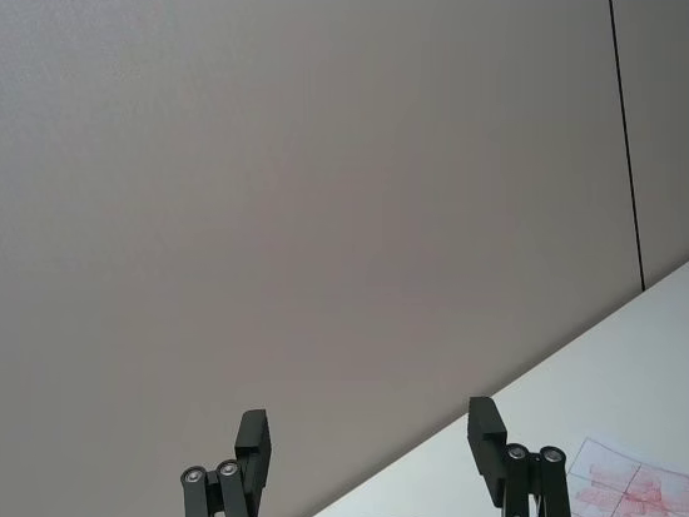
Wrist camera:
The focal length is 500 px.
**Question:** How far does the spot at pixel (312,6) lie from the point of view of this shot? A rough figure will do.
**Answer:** Depth: 30 centimeters.

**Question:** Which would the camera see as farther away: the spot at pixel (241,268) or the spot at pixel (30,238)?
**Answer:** That would be the spot at pixel (241,268).

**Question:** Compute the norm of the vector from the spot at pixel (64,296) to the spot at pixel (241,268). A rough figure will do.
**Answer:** It comes to 10 centimeters.

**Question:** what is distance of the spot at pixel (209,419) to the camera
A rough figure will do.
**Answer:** The depth is 33 centimeters.

